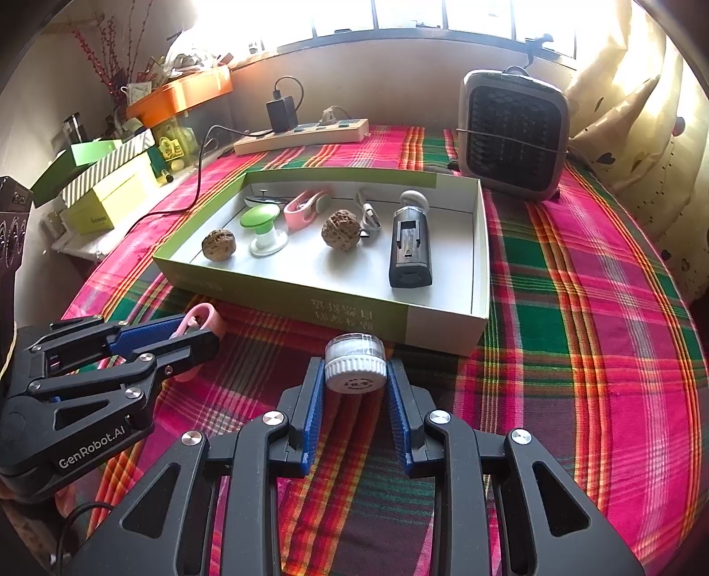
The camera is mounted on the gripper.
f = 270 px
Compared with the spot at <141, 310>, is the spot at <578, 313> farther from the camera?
No.
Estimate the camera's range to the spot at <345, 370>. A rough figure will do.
Around 106mm.
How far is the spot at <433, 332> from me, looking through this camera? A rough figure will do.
Around 128mm.
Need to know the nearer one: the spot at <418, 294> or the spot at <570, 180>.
The spot at <418, 294>.
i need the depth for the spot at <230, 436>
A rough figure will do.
Around 73mm.
